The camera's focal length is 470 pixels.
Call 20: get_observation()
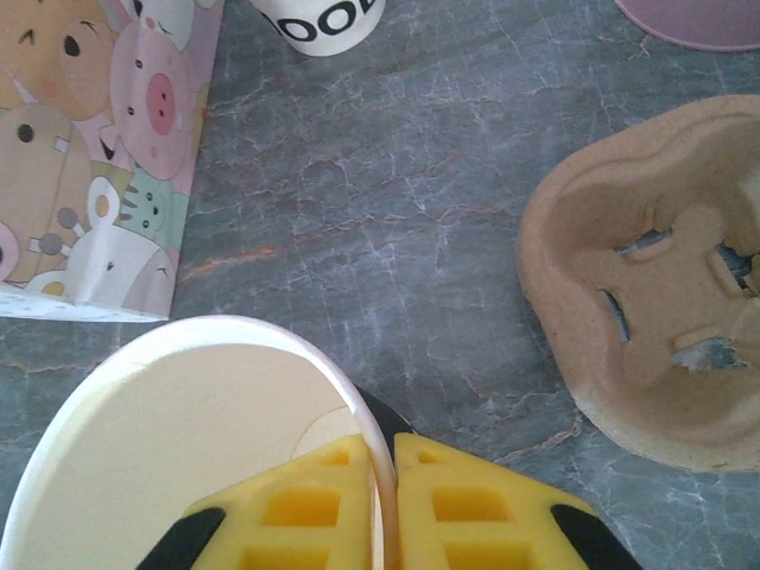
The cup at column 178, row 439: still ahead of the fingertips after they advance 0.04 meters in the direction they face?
Nope

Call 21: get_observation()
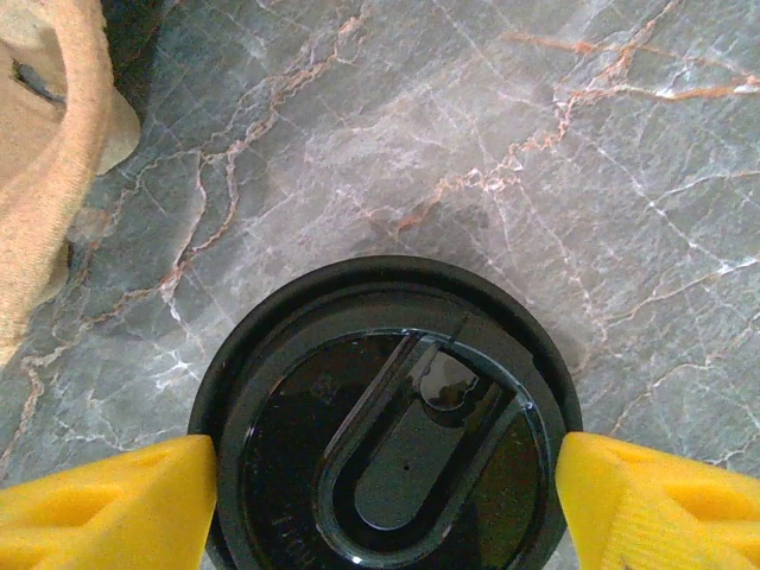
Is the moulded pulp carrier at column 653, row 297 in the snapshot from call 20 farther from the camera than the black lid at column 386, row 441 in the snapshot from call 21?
Yep

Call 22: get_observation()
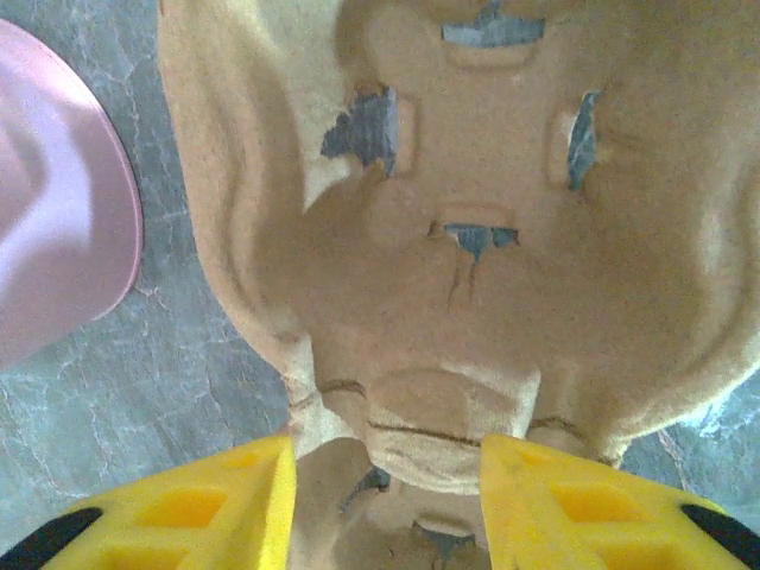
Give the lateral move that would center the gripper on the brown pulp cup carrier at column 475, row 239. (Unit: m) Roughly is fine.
0.02 meters right

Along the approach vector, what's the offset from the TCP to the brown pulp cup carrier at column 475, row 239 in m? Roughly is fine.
0.04 meters

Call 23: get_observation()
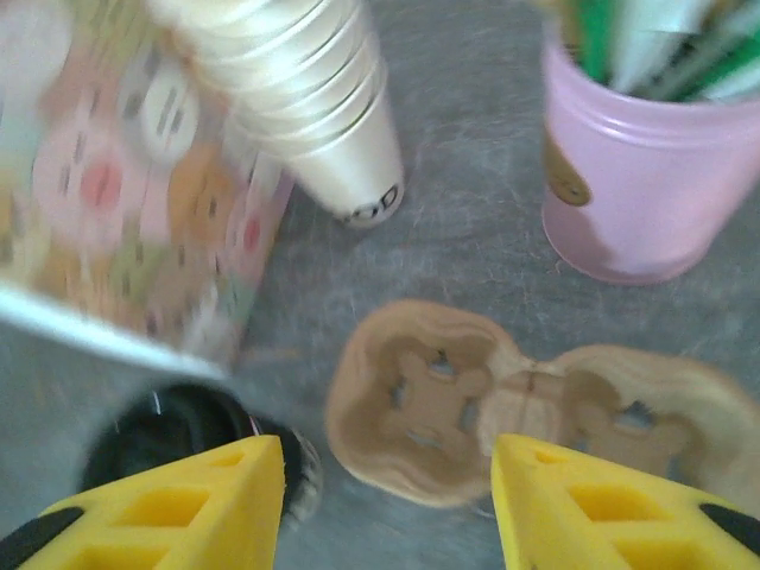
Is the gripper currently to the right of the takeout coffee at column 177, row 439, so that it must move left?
Yep

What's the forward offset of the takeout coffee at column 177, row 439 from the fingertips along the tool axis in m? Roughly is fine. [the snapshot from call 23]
0.08 meters

